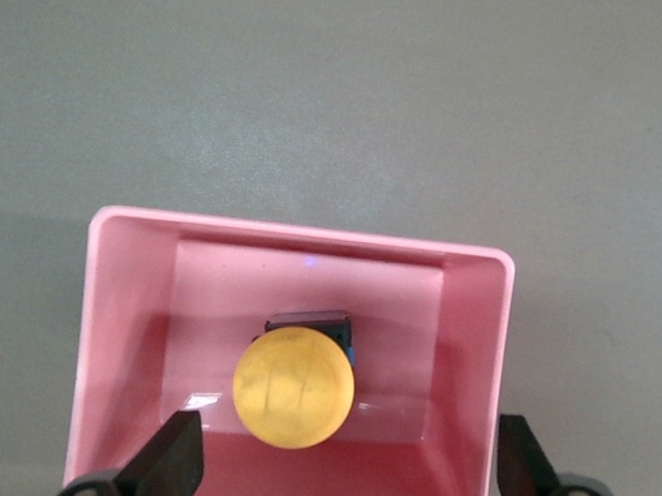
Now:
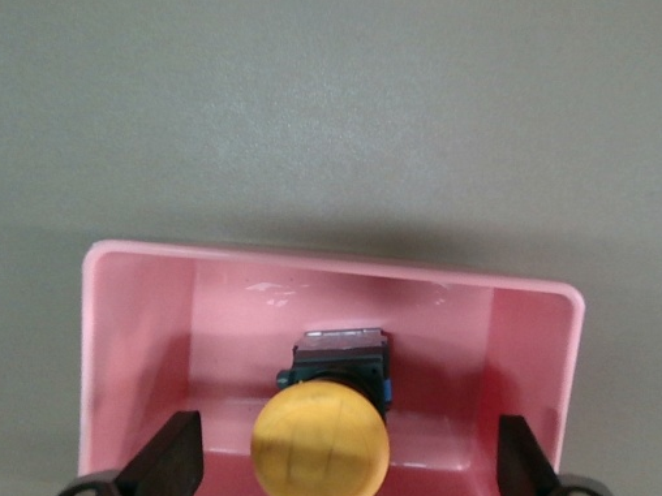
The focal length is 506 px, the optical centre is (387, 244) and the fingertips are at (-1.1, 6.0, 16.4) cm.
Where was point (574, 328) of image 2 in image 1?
[506, 289]
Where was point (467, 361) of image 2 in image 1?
[420, 340]
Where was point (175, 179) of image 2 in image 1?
[160, 174]
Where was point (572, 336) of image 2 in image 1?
[505, 296]
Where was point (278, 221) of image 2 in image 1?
[252, 212]
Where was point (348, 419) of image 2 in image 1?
[319, 356]
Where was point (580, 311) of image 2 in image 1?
[511, 273]
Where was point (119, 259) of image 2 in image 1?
[121, 224]
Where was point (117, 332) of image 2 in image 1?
[112, 302]
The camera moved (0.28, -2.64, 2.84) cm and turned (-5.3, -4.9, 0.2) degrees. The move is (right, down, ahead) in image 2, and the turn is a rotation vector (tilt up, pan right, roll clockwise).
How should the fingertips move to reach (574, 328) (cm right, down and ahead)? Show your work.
Match in image 1: (506, 289)
Lens distortion: small
Without the rotation = (506, 289) rotated by (5.3, 4.9, -0.2) degrees = (552, 242)
Disparity in y = 242 - 328 = -86 px
Pixels from centre = 242 - 244 = -2 px
Depth = (focal length × move down - pixels from centre × move ahead) / disparity = (506 × (-2.64) - (-2) × 2.84) / (-86) = (-1335.84 - (-5.68)) / (-86) = -1330.16 / (-86) = 15.5 cm
Right of the camera = (x - centre x) × depth / focal length = (574 - 387) × 15.5 / 506 = 5.7 cm
Down from the camera = (y - centre y) × depth / focal length = (328 - 244) × 15.5 / 506 = 2.6 cm
From the fingertips = (right, down, depth) - fingertips = (5.7, 2.6, 15.5) - (-1.1, 6.0, 16.4) = (6.8, -3.4, -0.9) cm
Between the fingers? no
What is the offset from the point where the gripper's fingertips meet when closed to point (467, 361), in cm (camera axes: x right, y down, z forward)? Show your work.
Match in image 1: (420, 340)
Lens distortion: small
Without the rotation = (420, 340) rotated by (5.3, 4.9, -0.2) degrees = (463, 293)
Disparity in y = 293 - 361 = -68 px
Pixels from centre = 293 - 244 = 49 px
Depth = (focal length × move down - pixels from centre × move ahead) / disparity = (506 × (-2.64) - 49 × 2.84) / (-68) = (-1335.84 - 139.16) / (-68) = -1475 / (-68) = 21.7 cm
Right of the camera = (x - centre x) × depth / focal length = (467 - 387) × 21.7 / 506 = 3.4 cm
Down from the camera = (y - centre y) × depth / focal length = (361 - 244) × 21.7 / 506 = 5.0 cm
From the fingertips = (right, down, depth) - fingertips = (3.4, 5.0, 21.7) - (-1.1, 6.0, 16.4) = (4.5, -1.0, 5.3) cm
Between the fingers? no
